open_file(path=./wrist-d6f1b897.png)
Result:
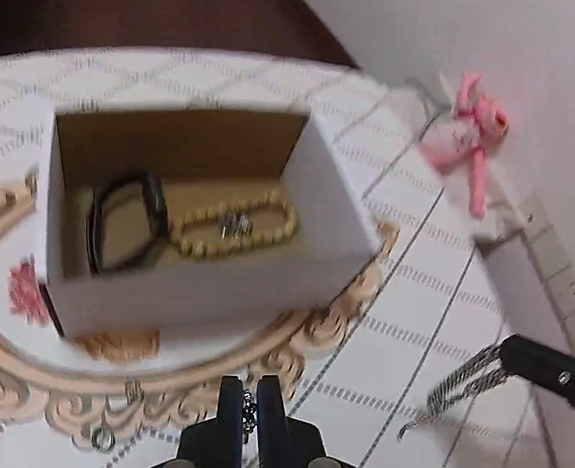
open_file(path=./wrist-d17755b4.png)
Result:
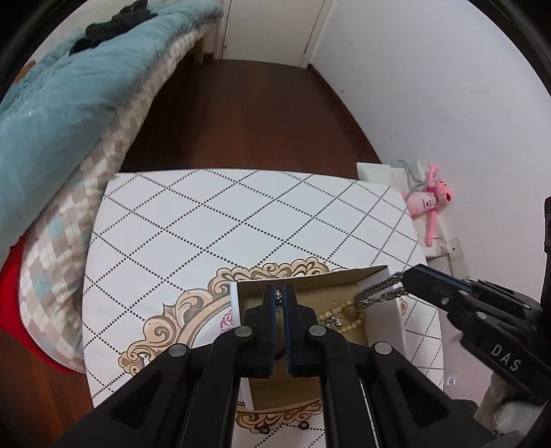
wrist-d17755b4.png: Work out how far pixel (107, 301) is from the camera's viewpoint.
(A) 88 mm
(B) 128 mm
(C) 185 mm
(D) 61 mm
(C)
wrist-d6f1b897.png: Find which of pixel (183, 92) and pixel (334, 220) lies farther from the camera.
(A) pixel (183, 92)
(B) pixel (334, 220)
(A)
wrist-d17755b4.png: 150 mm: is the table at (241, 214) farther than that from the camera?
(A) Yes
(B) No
(A)
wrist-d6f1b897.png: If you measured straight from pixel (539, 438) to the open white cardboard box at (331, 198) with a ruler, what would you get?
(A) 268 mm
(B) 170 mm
(A)
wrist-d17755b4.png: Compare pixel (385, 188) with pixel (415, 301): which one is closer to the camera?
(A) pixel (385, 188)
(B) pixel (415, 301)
(B)
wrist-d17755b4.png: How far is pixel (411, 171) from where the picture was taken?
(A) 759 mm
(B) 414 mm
(A)
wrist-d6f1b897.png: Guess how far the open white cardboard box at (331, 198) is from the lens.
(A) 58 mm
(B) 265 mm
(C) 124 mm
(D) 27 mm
(B)
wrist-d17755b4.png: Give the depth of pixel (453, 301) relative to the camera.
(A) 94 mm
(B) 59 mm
(A)
